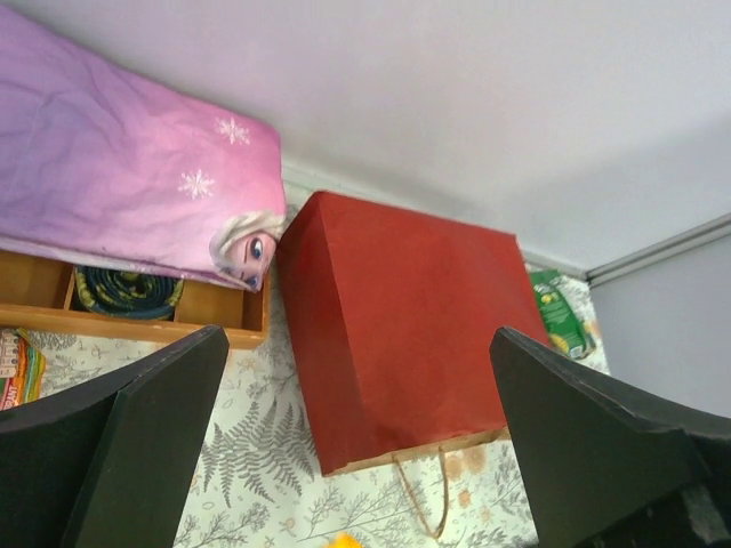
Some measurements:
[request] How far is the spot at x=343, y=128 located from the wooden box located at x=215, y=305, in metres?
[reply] The direct distance between the spot at x=343, y=128 and the wooden box located at x=215, y=305 works out to 0.260 metres.
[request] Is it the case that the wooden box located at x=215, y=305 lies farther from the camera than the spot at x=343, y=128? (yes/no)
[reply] No.
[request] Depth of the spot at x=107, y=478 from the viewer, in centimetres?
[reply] The z-distance from the camera to the spot at x=107, y=478 is 8.2 centimetres.
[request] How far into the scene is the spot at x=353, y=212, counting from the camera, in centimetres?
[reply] The spot at x=353, y=212 lies at roughly 45.4 centimetres from the camera.
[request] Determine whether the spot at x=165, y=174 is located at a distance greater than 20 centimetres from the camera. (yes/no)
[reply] Yes.
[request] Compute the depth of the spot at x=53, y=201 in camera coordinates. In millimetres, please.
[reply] The range from the camera to the spot at x=53, y=201 is 345 millimetres.
